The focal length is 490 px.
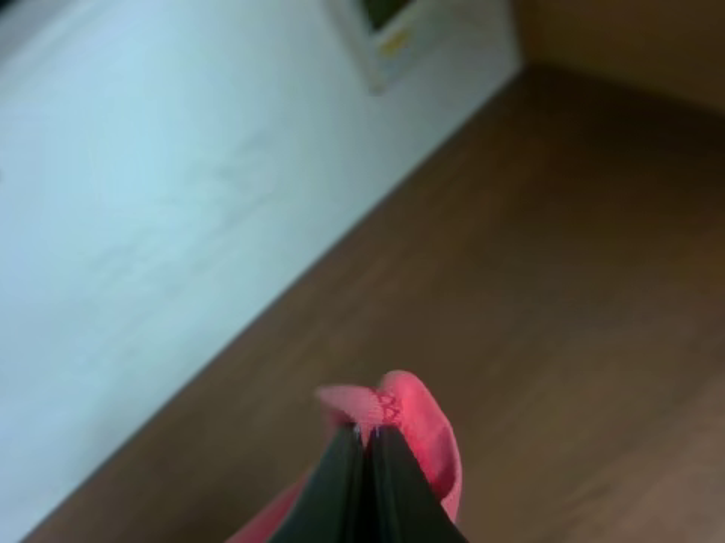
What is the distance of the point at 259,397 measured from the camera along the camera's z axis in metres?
0.580

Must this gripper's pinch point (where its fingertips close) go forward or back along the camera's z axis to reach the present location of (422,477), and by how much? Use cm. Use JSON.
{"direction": "back", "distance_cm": 2.3}

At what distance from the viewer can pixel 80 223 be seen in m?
0.469

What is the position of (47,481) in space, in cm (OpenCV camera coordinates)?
(-39.2, 26.3, 60.7)

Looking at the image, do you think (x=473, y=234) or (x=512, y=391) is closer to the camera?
(x=512, y=391)

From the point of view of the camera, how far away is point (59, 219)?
17.95 inches

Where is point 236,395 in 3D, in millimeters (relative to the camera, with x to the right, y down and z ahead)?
(-153, 152, 597)

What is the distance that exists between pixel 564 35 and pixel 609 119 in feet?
0.420

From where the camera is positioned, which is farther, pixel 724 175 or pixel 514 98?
pixel 514 98

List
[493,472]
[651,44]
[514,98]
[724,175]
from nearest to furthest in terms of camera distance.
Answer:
[493,472], [724,175], [651,44], [514,98]

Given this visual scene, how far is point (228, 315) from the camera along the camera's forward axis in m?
0.632

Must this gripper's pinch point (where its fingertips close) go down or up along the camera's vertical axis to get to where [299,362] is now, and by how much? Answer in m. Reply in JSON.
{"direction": "down", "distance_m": 0.074}

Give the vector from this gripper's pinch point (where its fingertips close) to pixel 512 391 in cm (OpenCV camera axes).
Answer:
(14.1, 7.8, 36.3)

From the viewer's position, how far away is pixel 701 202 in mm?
475

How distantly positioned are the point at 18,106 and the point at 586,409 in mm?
537

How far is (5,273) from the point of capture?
45.5 centimetres

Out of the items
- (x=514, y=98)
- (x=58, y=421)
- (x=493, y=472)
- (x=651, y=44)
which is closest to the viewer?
(x=493, y=472)

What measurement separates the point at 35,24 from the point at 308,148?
27.3cm

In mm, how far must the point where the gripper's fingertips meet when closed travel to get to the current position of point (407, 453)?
17

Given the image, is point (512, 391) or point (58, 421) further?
point (58, 421)

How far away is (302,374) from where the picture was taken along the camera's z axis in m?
0.571

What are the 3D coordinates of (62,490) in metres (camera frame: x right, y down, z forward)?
(-0.386, 0.283, 0.627)

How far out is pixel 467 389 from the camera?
0.477m

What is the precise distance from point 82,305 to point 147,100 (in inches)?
8.94

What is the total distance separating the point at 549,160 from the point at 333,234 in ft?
0.935

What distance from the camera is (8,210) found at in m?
0.428

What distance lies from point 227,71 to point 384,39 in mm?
178
